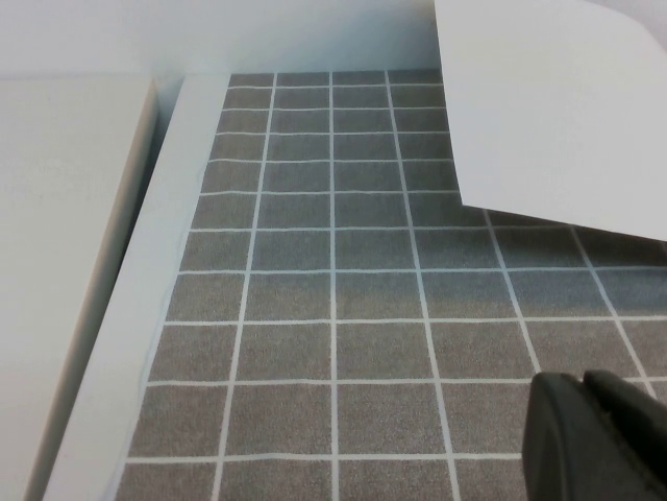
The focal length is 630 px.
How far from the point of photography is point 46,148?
476 millimetres

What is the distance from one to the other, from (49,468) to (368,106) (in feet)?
1.17

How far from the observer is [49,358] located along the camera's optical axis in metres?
0.32

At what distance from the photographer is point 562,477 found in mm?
81

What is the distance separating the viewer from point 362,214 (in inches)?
15.88

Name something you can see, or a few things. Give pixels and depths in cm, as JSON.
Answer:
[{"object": "pale strip", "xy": [147, 292], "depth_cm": 35.3}, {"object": "white page", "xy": [552, 105], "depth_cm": 41.5}]

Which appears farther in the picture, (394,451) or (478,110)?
(478,110)

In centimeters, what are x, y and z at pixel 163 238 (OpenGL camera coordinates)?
(-10.3, 1.3, -39.1)

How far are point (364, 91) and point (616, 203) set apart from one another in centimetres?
24.7

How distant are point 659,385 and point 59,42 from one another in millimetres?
516

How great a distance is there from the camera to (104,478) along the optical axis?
0.27 m

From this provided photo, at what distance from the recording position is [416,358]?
31.1 cm

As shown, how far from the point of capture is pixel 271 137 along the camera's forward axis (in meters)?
0.48

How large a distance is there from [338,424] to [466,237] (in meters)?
0.15

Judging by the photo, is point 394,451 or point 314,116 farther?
point 314,116

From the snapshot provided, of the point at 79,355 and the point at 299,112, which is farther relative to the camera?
the point at 299,112

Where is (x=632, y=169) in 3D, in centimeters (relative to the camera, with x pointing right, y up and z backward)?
(18.5, 5.5, -38.9)

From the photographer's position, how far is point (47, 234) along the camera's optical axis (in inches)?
15.67
